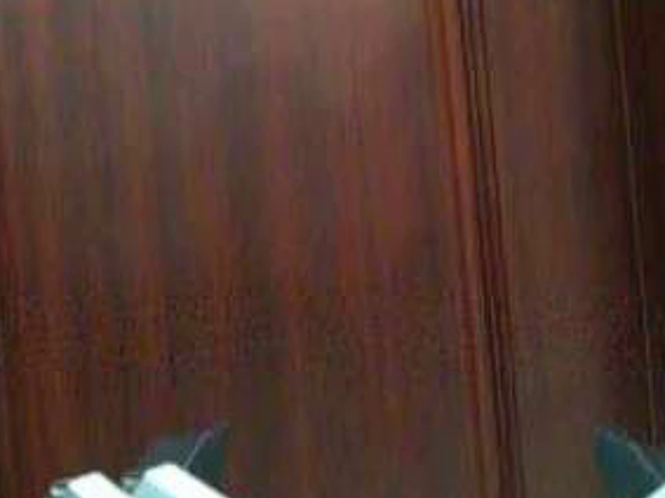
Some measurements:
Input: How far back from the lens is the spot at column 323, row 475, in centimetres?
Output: Depth: 63.6 cm.
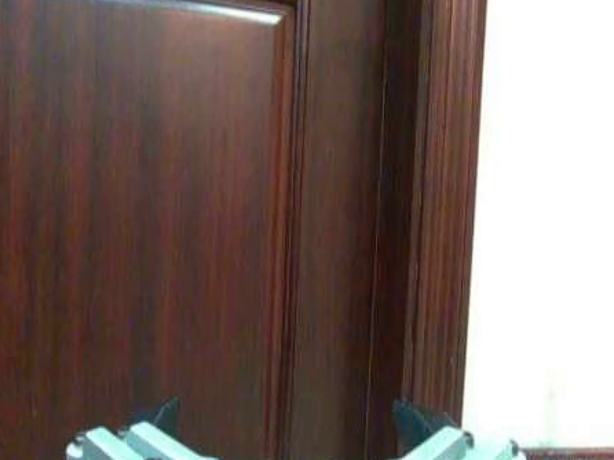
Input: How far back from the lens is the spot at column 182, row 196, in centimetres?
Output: Depth: 58.2 cm.
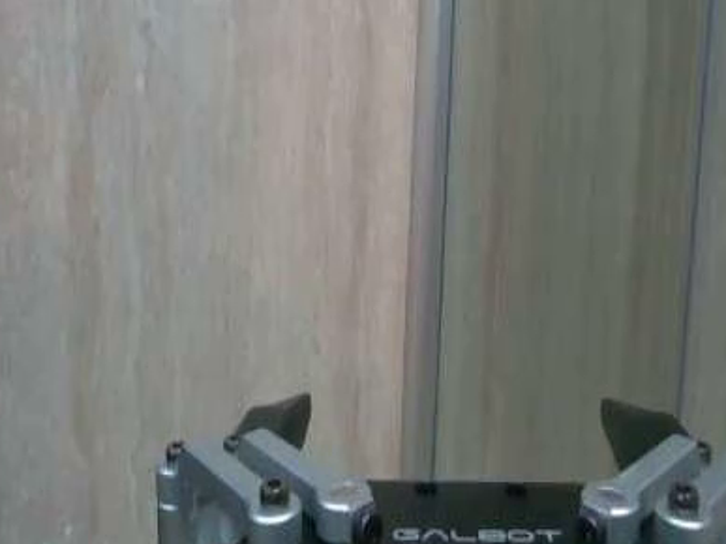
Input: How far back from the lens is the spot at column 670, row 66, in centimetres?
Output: Depth: 54.5 cm.
